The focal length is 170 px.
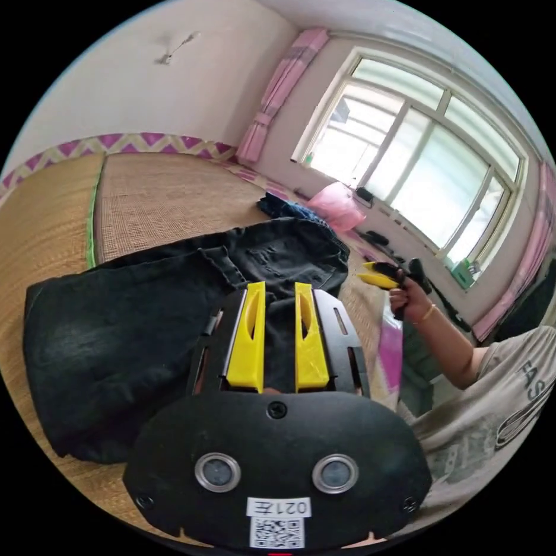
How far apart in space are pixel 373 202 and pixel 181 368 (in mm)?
1584

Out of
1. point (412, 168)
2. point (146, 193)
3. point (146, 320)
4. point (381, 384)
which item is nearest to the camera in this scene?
point (146, 320)

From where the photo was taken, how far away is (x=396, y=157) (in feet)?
3.384

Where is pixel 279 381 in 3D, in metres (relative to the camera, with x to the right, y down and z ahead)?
(0.002, 0.136, 0.195)

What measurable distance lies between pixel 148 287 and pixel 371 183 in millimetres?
1711

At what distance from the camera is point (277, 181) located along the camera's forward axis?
1570 millimetres

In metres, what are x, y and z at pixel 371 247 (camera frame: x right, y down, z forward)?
(0.688, -0.226, 1.108)

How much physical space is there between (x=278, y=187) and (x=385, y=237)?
1017 millimetres

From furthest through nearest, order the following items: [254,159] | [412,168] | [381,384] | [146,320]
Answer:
[254,159] → [412,168] → [381,384] → [146,320]

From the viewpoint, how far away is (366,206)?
1.236 meters

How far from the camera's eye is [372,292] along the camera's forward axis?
55.5cm

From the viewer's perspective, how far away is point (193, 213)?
1.434ft

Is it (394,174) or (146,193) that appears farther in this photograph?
(394,174)

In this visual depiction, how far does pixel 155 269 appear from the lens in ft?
0.754

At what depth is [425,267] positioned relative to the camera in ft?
3.713

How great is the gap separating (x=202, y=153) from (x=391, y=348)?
7.099ft

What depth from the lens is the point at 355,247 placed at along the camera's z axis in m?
0.904

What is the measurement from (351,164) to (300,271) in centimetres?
153.0

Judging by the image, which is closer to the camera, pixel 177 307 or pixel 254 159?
pixel 177 307

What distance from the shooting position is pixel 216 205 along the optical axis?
0.544 m

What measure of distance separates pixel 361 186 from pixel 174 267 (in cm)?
161.6

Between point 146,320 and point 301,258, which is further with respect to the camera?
point 301,258

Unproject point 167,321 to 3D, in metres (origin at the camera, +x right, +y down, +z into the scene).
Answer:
(-0.146, 0.057, 0.190)
